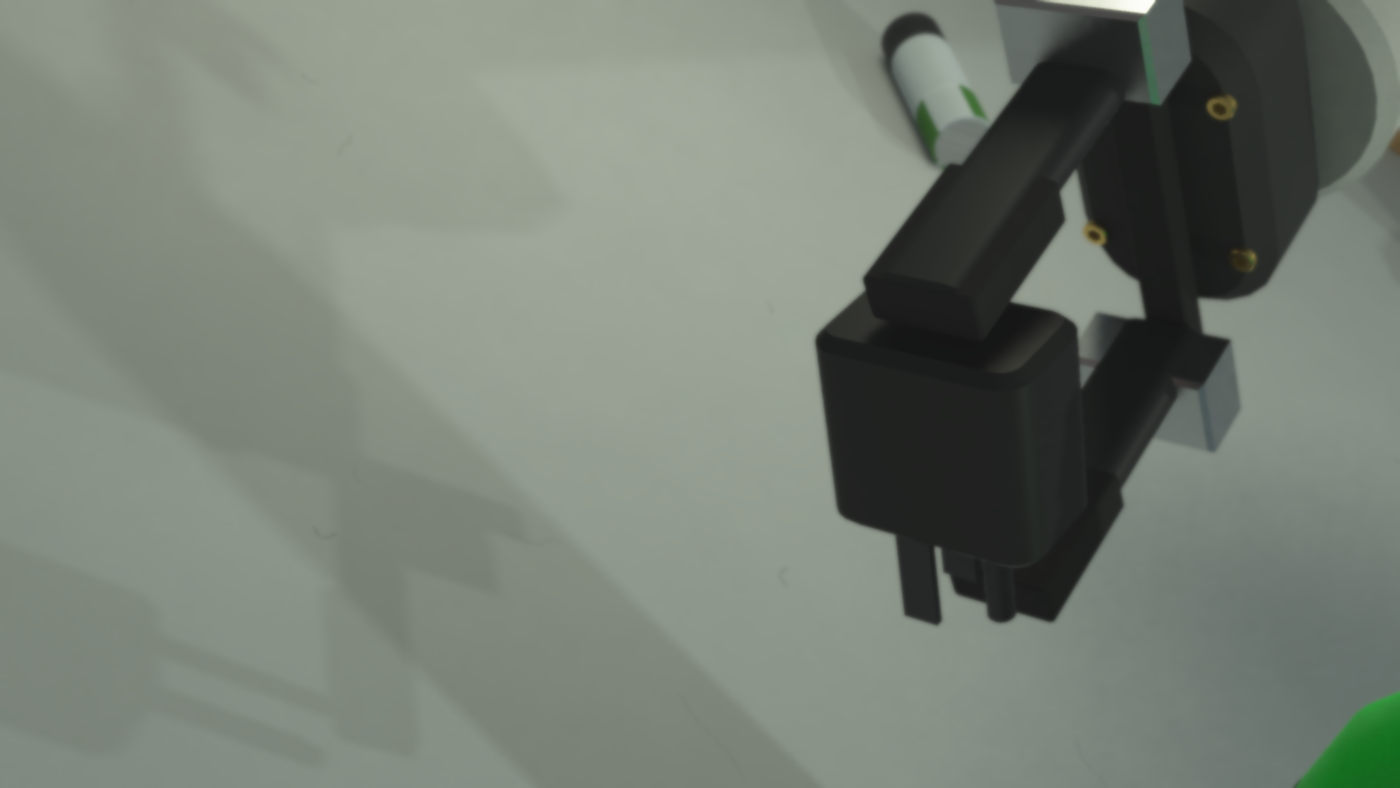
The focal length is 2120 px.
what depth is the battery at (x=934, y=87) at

about 27.0in

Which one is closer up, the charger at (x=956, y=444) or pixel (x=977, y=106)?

the charger at (x=956, y=444)

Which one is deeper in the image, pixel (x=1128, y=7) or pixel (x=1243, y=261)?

pixel (x=1243, y=261)

